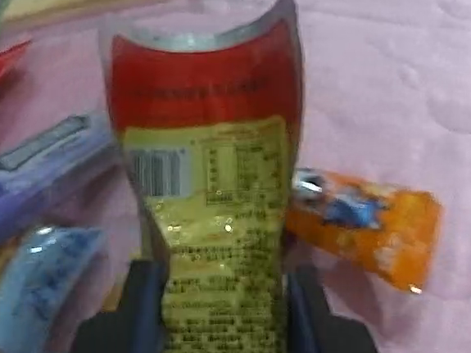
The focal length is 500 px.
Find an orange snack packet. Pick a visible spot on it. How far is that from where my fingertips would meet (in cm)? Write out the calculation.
Where the fingertips would meet: pixel (227, 286), depth ≈ 12.9 cm
Orange snack packet: pixel (382, 228), depth ≈ 15.2 cm
Ahead = object depth − fingertip depth = 15.2 − 12.9 = 2.3 cm
Right of the fingertips ≈ 4.9 cm
Down from the fingertips ≈ -1.1 cm
Distance = √(ahead² + right² + down²) = √(2.3² + 4.9² + (-1.1)²) = 5.5 cm
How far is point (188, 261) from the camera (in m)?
0.118
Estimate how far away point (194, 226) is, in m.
0.121
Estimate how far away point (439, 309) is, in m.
0.155
